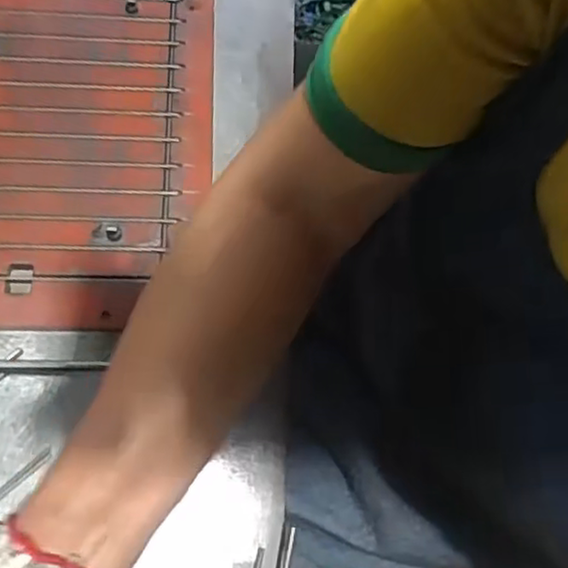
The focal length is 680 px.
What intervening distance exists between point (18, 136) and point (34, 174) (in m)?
0.031

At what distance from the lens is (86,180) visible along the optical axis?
44.0 centimetres

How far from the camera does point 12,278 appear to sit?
42.1cm

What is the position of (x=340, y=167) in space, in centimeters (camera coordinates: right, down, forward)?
(2.4, -5.2, 29.3)

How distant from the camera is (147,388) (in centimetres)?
29.9

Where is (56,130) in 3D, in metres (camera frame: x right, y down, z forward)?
(-0.156, -0.105, 0.445)

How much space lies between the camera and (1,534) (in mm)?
295

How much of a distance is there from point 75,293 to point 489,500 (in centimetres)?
26.2

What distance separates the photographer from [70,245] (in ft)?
1.408

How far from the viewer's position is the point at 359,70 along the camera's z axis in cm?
25.5

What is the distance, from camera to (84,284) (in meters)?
0.426

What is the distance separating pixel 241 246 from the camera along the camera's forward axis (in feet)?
1.019

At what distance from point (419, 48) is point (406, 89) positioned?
1.8cm

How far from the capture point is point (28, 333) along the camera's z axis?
0.422 m

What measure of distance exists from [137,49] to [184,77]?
41 mm

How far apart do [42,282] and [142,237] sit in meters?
0.068

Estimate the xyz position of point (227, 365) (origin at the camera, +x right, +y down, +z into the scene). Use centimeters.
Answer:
(-2.7, 3.6, 31.8)
